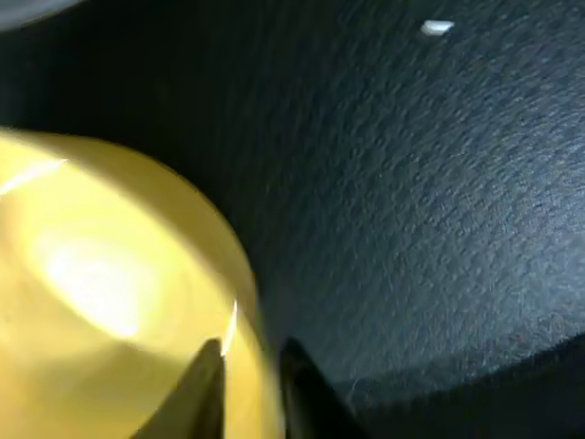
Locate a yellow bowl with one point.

x=48, y=268

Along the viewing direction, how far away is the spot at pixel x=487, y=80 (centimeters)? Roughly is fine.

11

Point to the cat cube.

cat cube not visible

